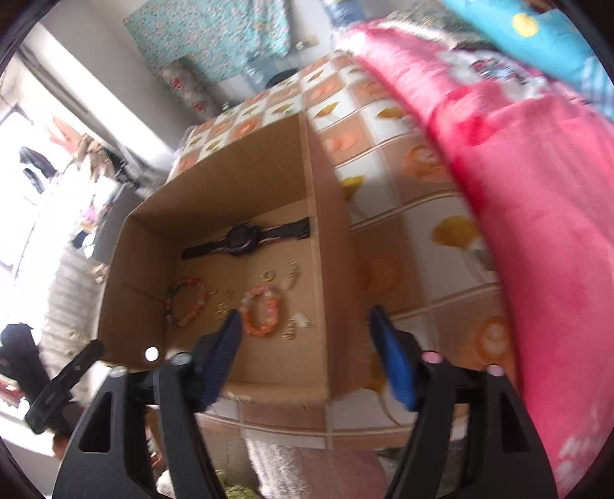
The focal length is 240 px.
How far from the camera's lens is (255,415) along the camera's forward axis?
197mm

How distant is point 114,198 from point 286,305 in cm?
165.7

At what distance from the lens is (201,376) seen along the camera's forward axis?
69mm

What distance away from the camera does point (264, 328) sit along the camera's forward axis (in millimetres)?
232

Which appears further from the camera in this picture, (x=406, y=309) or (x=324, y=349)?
(x=406, y=309)

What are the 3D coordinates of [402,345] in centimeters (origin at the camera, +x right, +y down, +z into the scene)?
(3.8, 3.6, 8.2)

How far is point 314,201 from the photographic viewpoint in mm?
127

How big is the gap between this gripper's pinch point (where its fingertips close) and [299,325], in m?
0.10

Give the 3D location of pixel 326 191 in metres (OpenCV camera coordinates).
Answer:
(0.016, -0.045, 0.166)

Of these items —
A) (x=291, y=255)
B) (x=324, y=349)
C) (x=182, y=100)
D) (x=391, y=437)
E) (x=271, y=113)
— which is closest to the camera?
(x=324, y=349)

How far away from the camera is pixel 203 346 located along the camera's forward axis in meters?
0.08

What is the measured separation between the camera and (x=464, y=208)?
0.19 m

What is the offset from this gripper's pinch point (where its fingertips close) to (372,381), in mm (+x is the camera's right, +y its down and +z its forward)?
(56, 70, 42)

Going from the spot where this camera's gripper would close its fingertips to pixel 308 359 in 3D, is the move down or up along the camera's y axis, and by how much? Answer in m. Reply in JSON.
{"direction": "down", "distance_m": 0.062}

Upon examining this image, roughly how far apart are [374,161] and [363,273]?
0.14m

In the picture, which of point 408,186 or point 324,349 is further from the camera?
point 408,186

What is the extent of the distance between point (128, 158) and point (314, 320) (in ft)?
6.75

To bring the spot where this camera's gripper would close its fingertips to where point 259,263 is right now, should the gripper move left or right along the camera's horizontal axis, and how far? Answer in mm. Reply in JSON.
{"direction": "left", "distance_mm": 55}

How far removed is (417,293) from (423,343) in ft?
0.14

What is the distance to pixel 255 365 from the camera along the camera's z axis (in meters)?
0.22

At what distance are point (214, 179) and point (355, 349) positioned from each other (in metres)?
0.23

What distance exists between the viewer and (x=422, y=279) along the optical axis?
185mm

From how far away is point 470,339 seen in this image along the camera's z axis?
142 millimetres

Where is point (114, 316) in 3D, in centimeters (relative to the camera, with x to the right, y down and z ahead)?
(-25.1, 8.2, 22.8)

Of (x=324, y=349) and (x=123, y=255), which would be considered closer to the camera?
(x=324, y=349)

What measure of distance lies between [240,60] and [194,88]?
43.4cm

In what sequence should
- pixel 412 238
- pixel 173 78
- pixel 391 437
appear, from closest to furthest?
1. pixel 391 437
2. pixel 412 238
3. pixel 173 78
